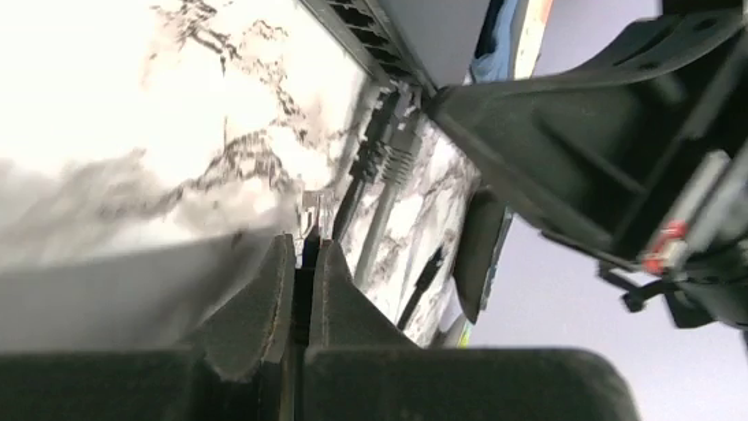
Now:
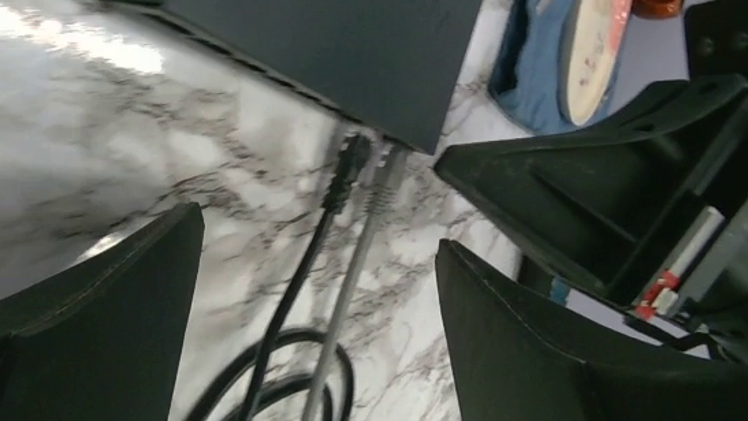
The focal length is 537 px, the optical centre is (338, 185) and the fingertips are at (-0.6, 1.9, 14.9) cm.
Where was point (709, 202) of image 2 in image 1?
[713, 146]
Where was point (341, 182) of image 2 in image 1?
[373, 145]
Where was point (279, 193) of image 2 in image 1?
[314, 158]
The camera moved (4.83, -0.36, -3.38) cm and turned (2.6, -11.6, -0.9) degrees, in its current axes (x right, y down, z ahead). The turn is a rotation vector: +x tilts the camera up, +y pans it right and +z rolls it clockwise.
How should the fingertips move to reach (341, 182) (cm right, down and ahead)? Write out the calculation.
In image 1: (373, 145)
Lens distortion: small
Without the rotation = (373, 145) rotated by (-2.6, 11.6, 0.9) degrees = (485, 170)
Parallax in x = 485 - 341 = 144 px
Pixels from centre = 485 - 338 = 147 px
Depth = (focal length · move right - pixels from centre · move ahead) / parallax = (537 · 4.83 - 147 · (-3.38)) / 144 = (2593.71 - (-496.86)) / 144 = 3090.57 / 144 = 21.5 cm
Right of the camera = (x - centre x) · depth / focal length = (341 - 338) · 21.5 / 537 = 0.1 cm
Down from the camera = (y - centre y) · depth / focal length = (182 - 185) · 21.5 / 537 = -0.1 cm
Offset = (right, down, depth) - fingertips = (0.1, -0.1, 21.5) - (-0.6, 1.9, 14.9) = (0.7, -2.0, 6.6) cm
Would the fingertips close on that exact spot? no
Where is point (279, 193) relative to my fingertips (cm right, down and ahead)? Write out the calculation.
In image 1: (314, 158)
Lens distortion: small
Without the rotation = (314, 158) rotated by (-2.6, 11.6, 0.9) degrees = (424, 183)
Parallax in x = 424 - 279 = 145 px
Pixels from centre = 424 - 338 = 86 px
Depth = (focal length · move right - pixels from centre · move ahead) / parallax = (537 · 4.83 - 86 · (-3.38)) / 145 = (2593.71 - (-290.68)) / 145 = 2884.39 / 145 = 19.9 cm
Right of the camera = (x - centre x) · depth / focal length = (279 - 338) · 19.9 / 537 = -2.2 cm
Down from the camera = (y - centre y) · depth / focal length = (193 - 185) · 19.9 / 537 = 0.3 cm
Offset = (right, down, depth) - fingertips = (-2.2, 0.3, 19.9) - (-0.6, 1.9, 14.9) = (-1.6, -1.6, 5.0) cm
Would the fingertips close on that exact spot? no
